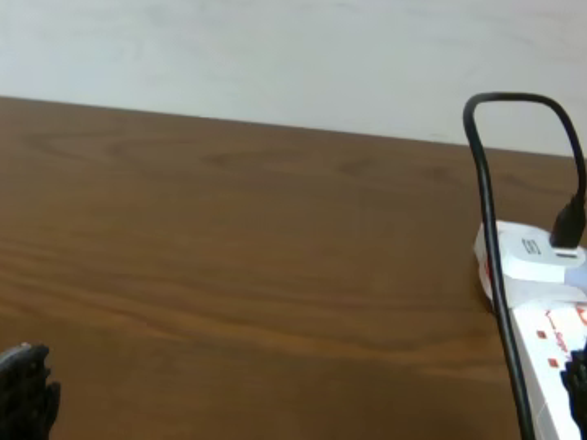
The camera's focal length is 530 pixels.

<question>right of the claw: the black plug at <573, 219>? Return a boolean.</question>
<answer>true</answer>
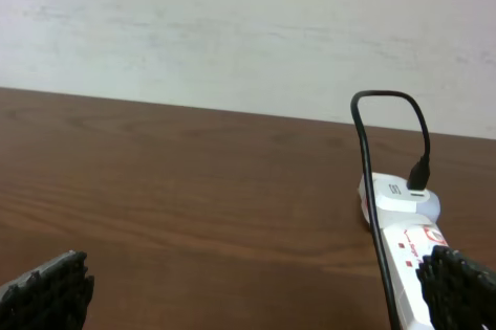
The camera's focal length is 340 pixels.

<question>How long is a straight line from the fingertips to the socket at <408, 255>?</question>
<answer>10.2 inches</answer>
